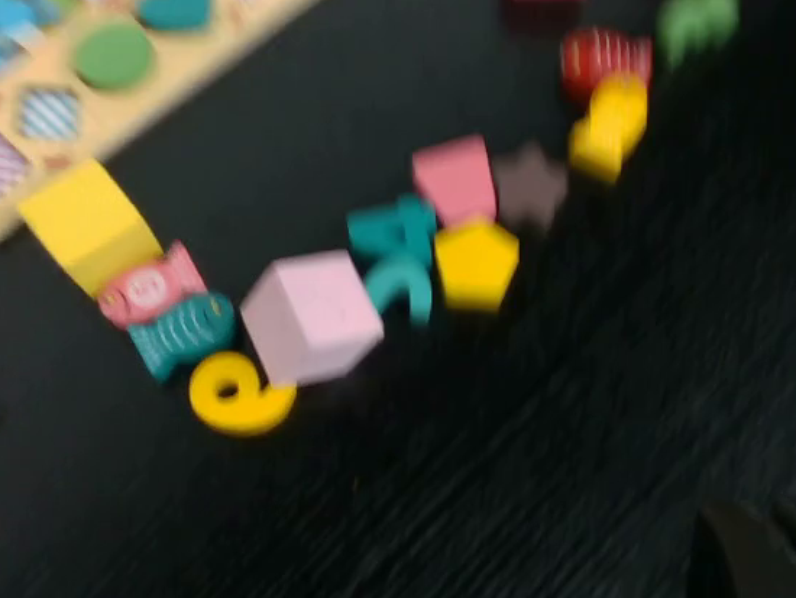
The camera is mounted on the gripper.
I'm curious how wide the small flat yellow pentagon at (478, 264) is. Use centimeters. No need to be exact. In reality, the small flat yellow pentagon at (478, 264) is 3 centimeters wide.
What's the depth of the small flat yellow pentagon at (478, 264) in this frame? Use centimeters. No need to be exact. In this image, the depth of the small flat yellow pentagon at (478, 264) is roughly 36 centimeters.
